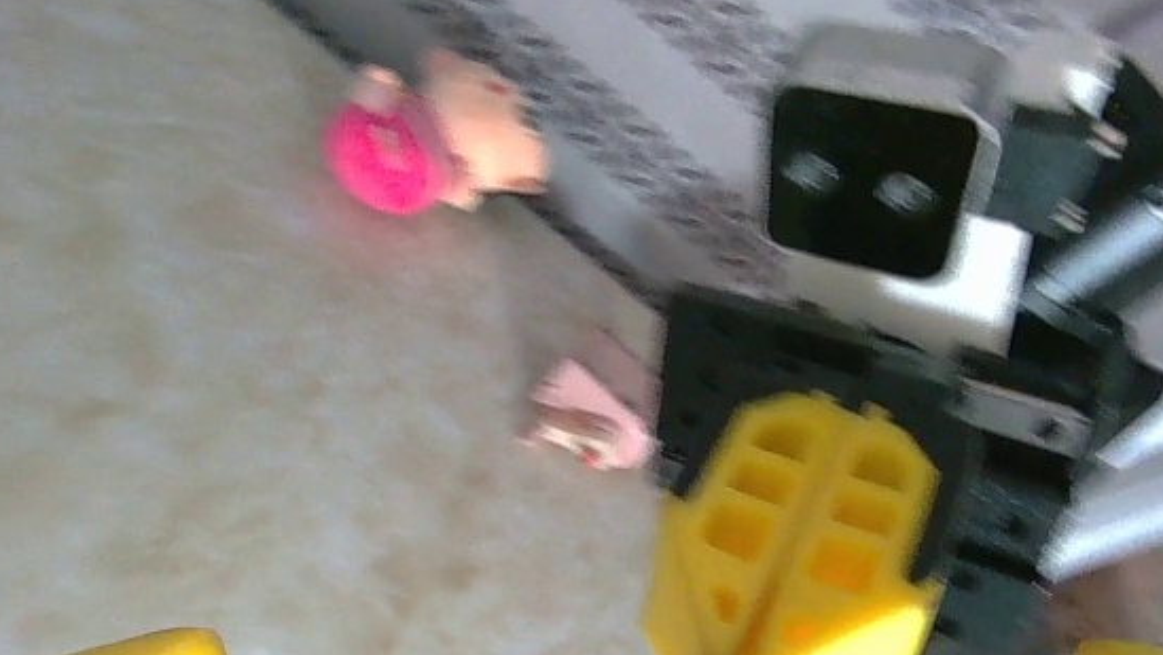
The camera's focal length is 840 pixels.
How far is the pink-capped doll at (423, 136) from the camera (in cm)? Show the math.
Physical size ≈ 15.2 cm
Edges: (329, 160), (522, 112)
Apparent size = √((522 - 329)² + (160 - 112)²) = 199 px
Depth = focal length × physical size / apparent size = 840 × 15.2 / 199 = 64.2 cm
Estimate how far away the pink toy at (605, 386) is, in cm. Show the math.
Physical size ≈ 8.4 cm
Edges: (580, 456), (620, 346)
Apparent size = √((620 - 580)² + (456 - 346)²) = 117 px
Depth = focal length × physical size / apparent size = 840 × 8.4 / 117 = 60.3 cm
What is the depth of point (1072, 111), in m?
0.151
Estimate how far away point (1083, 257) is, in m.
0.225
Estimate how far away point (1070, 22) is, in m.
0.595
